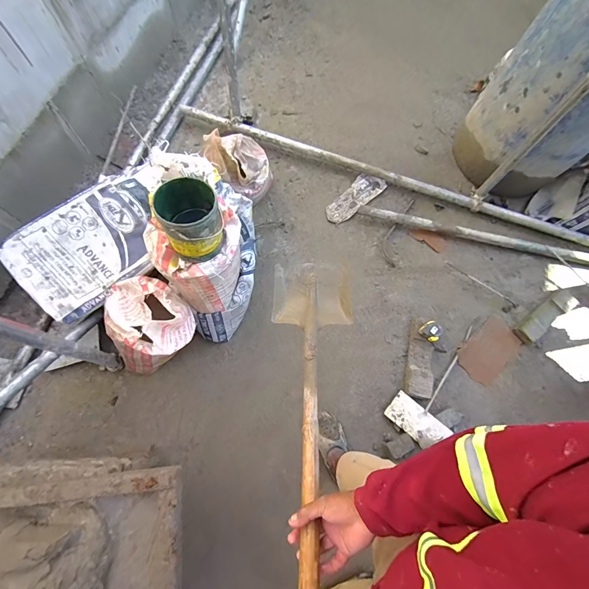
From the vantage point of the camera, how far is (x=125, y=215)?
1315 mm

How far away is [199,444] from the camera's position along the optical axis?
4.293ft

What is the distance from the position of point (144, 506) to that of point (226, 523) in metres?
0.512

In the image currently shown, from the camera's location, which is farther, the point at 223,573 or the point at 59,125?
the point at 59,125

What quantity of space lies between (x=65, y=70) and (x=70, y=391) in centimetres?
130.8

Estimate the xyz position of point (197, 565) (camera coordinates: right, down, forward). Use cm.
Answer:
(-34.8, 97.7, 117.5)

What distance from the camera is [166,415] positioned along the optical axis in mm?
1320

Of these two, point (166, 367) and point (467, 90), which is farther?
point (467, 90)

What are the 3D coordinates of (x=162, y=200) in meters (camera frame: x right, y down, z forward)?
(-0.375, -0.267, 0.929)

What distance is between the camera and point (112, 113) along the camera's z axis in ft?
5.302

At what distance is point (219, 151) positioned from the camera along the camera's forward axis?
1244 mm

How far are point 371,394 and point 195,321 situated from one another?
2.604 feet

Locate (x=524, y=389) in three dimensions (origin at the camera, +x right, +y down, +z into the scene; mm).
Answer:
(1012, 418, 1438)

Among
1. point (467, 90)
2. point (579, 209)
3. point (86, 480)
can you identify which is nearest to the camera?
point (86, 480)

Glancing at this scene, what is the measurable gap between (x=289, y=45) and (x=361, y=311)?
5.586 ft

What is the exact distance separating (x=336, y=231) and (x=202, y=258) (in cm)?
80.0

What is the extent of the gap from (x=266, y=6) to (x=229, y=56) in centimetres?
106.1

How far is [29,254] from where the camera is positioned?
1.208 metres

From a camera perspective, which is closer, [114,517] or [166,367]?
[114,517]

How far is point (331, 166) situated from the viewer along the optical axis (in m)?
1.728

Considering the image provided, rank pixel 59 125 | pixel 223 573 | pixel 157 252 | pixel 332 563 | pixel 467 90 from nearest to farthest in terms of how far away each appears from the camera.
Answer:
1. pixel 332 563
2. pixel 157 252
3. pixel 223 573
4. pixel 59 125
5. pixel 467 90

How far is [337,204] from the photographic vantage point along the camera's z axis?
1672mm

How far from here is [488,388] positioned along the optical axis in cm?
143.3
